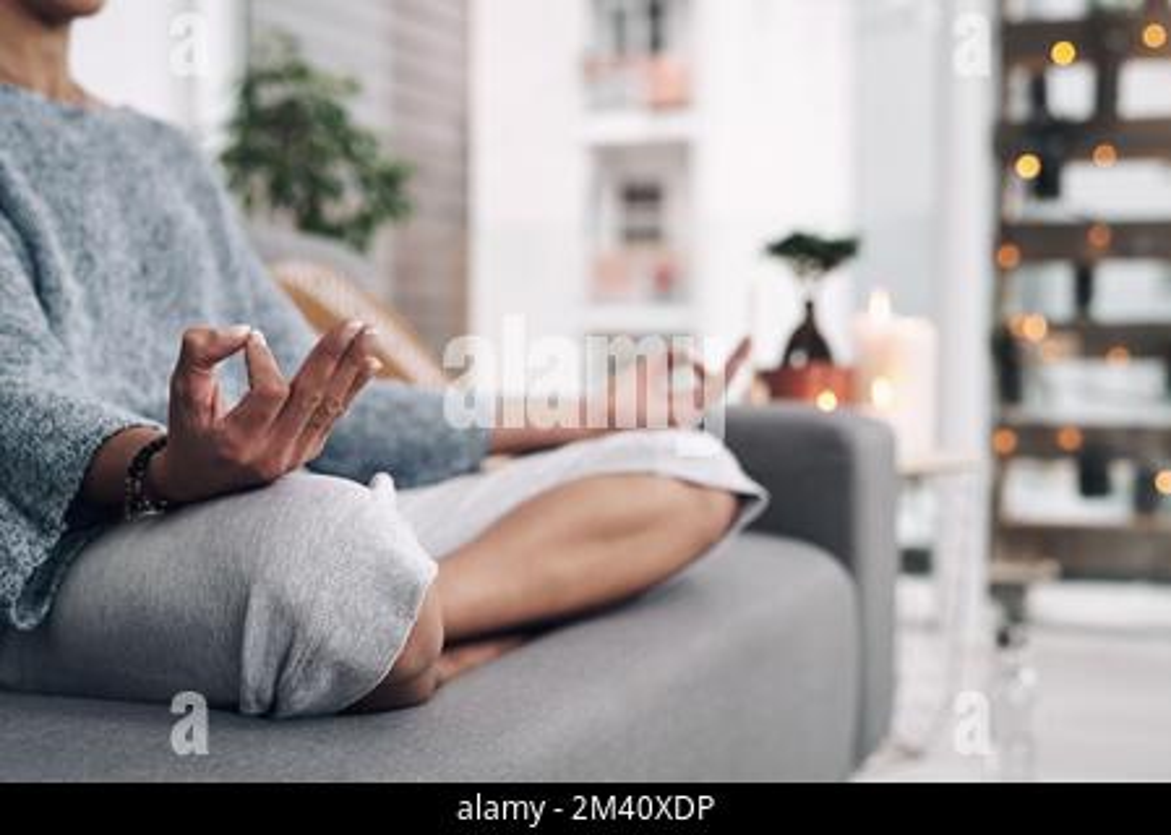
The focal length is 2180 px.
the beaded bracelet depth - 1.56 metres
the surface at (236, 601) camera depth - 1.52 metres
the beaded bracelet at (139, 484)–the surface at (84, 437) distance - 0.05 metres
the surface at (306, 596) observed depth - 1.51 metres
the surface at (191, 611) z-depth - 1.53 metres
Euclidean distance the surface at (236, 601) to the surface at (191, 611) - 0.04 metres
